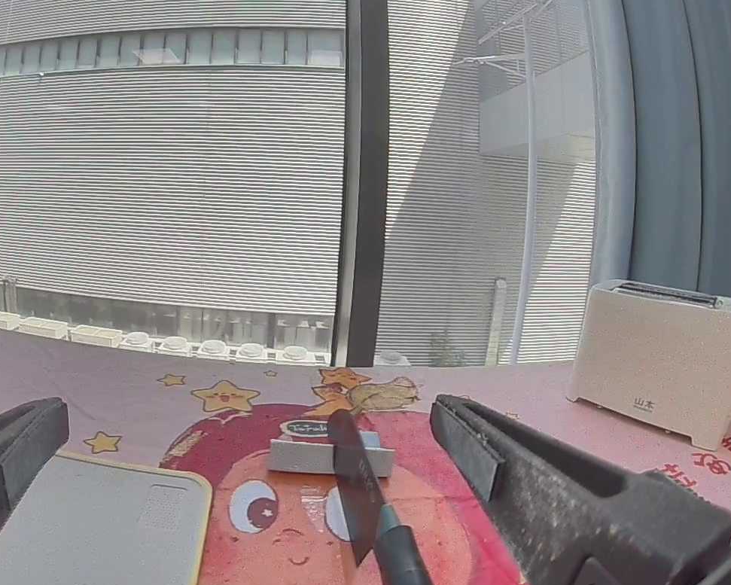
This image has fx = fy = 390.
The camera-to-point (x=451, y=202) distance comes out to 95.4 centimeters.
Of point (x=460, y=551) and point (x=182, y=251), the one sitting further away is point (x=182, y=251).
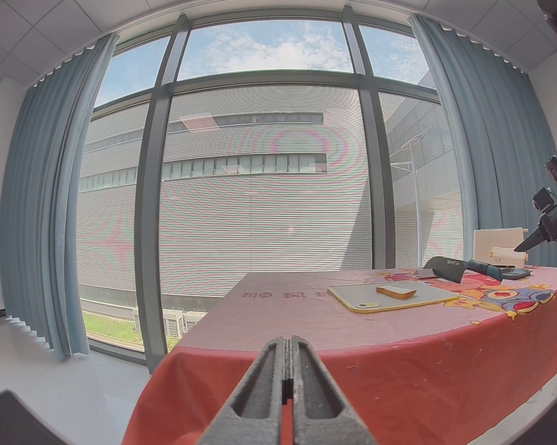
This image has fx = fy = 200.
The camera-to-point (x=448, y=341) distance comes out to 18.7 centimeters.
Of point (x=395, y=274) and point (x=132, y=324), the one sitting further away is point (x=132, y=324).
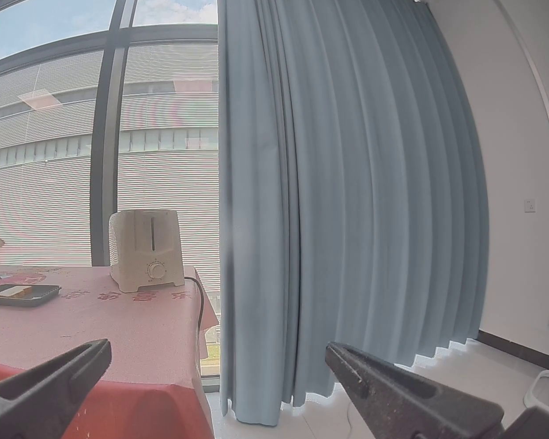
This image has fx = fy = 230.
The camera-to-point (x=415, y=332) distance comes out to 121.4 centimeters.
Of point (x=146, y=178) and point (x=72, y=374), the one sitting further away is point (x=146, y=178).
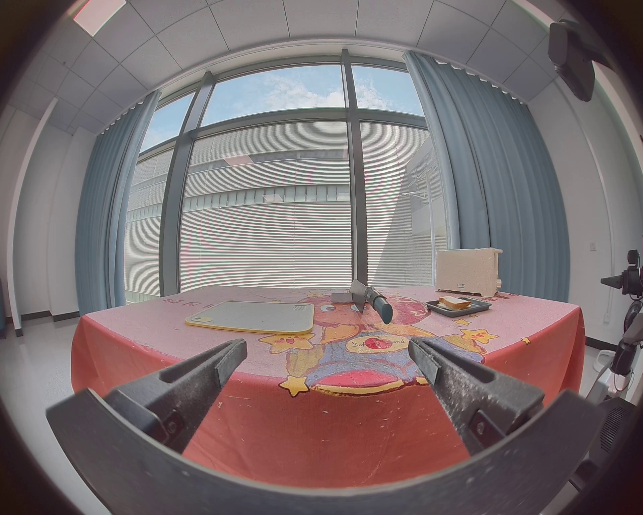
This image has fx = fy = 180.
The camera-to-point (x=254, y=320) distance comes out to 33.2 centimeters.
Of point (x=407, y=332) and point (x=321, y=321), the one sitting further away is point (x=321, y=321).
